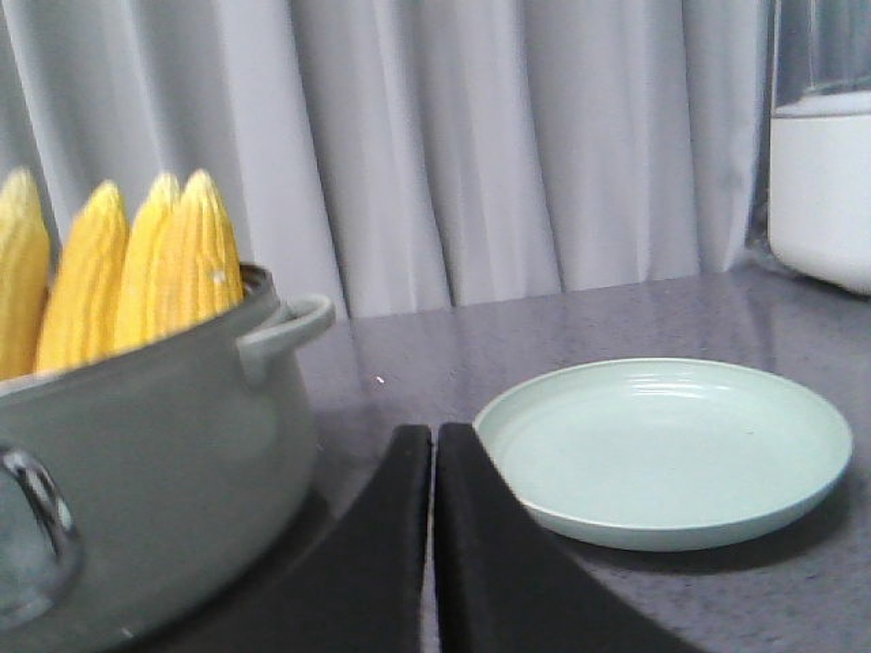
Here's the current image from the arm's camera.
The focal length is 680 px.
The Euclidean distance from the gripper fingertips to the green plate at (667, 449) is 30.9cm.
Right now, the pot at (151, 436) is 21.1cm from the gripper tips.
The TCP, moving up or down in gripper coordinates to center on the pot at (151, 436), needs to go 8.5cm down.
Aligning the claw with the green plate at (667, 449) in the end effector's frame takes 13.6cm right and 14.7cm down.
